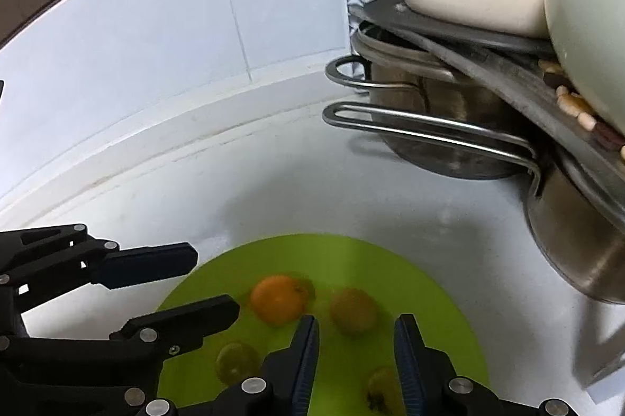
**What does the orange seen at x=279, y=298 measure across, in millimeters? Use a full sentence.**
From the image, the width of the orange seen at x=279, y=298 is estimated at 34 mm.

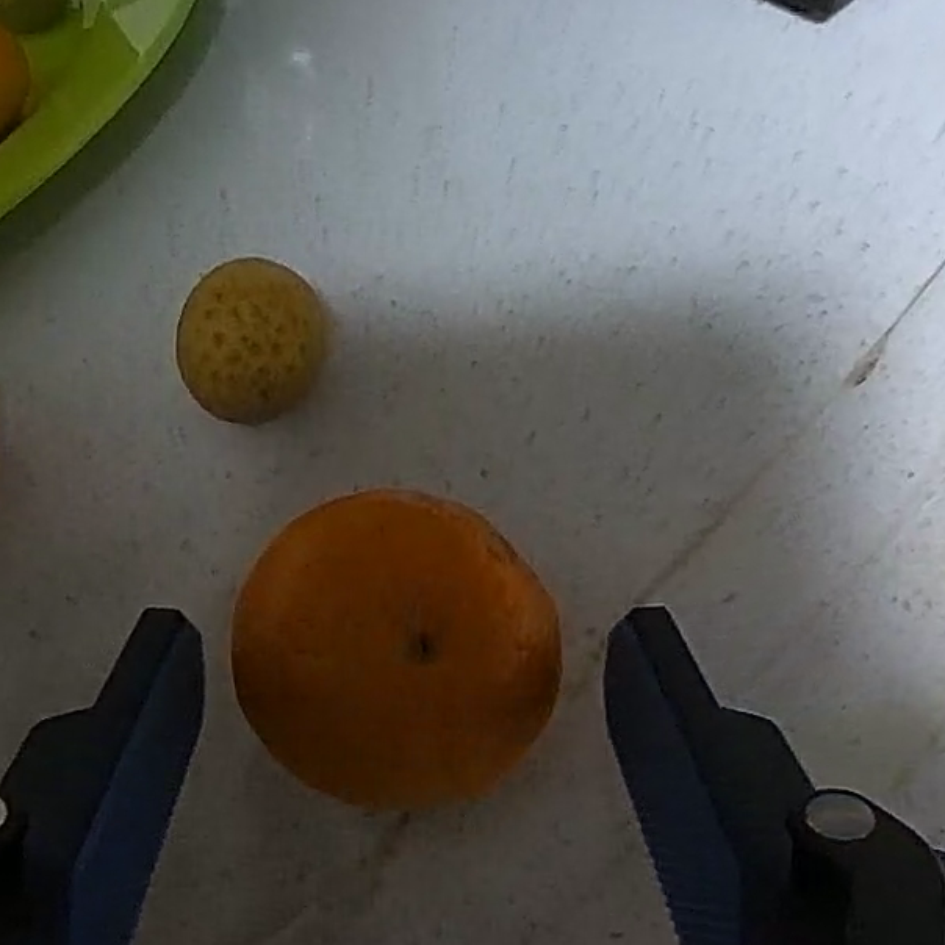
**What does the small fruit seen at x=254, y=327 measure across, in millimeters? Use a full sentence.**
From the image, the width of the small fruit seen at x=254, y=327 is estimated at 25 mm.

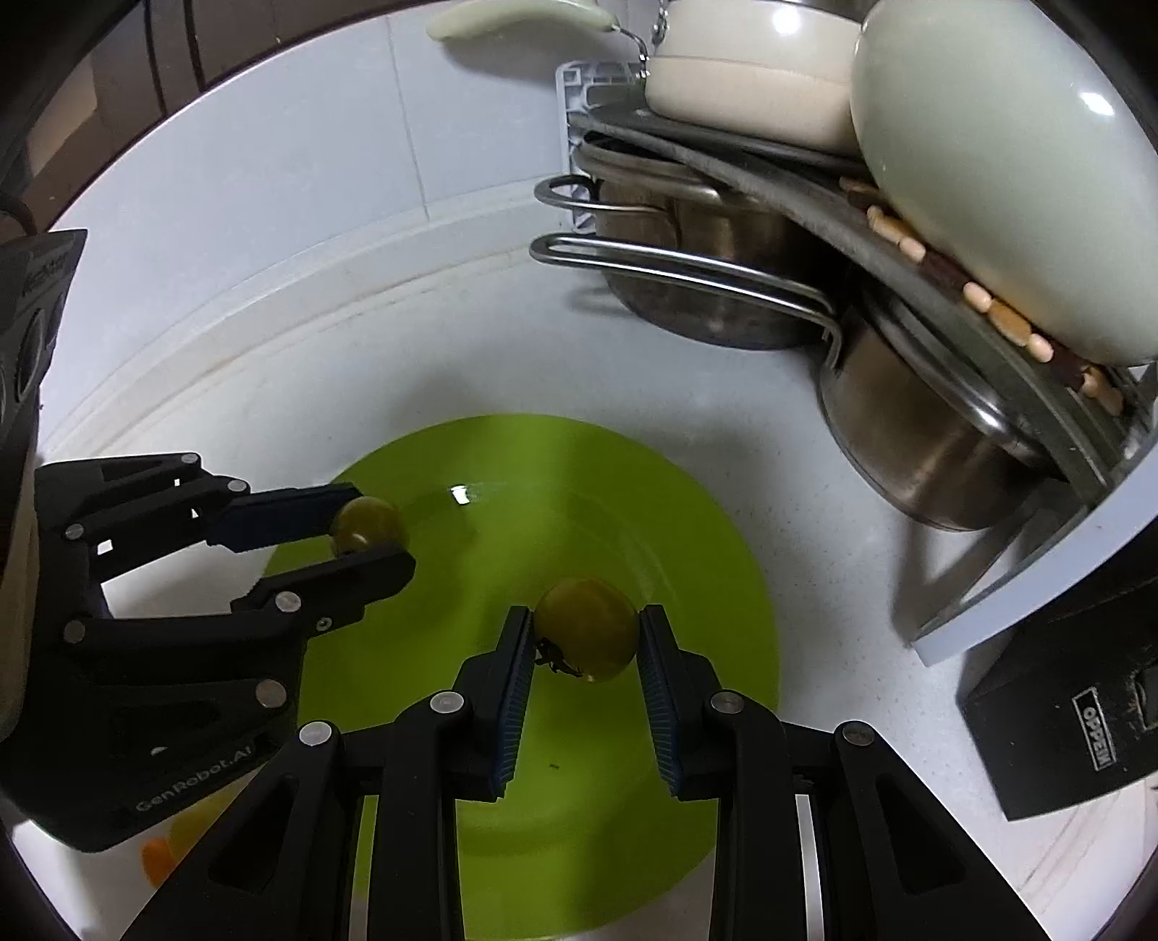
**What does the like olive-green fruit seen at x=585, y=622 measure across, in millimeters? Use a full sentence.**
From the image, the width of the like olive-green fruit seen at x=585, y=622 is estimated at 26 mm.

